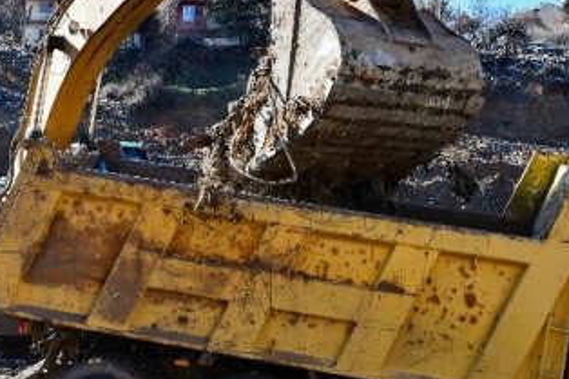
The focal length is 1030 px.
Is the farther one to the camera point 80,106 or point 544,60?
point 544,60

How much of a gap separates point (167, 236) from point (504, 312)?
2135 mm

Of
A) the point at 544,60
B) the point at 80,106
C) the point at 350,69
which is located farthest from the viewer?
the point at 544,60

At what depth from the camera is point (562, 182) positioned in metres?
6.55

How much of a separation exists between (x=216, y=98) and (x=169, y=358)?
2975 centimetres

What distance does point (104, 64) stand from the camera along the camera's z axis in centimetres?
925

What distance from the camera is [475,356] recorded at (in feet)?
21.4

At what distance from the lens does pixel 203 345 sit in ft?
21.3

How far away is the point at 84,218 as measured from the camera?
6431mm

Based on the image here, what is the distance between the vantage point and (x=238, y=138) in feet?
22.7

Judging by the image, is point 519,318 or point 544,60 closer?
point 519,318

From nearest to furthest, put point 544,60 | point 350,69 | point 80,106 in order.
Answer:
point 350,69
point 80,106
point 544,60

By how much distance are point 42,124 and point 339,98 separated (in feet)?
13.7

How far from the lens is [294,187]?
6709 millimetres

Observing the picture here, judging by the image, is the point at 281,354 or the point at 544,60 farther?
the point at 544,60

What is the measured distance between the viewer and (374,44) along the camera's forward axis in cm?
609

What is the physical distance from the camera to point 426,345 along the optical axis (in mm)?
6502

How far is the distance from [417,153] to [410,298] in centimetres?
95

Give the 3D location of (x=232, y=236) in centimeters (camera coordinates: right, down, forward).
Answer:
(-32, 29, 638)

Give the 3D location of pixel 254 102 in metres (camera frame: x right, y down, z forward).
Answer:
(-0.20, -0.58, 6.81)

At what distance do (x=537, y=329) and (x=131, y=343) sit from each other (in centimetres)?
261

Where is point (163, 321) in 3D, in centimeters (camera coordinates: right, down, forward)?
(-76, 83, 651)

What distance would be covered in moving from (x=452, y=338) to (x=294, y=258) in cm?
110
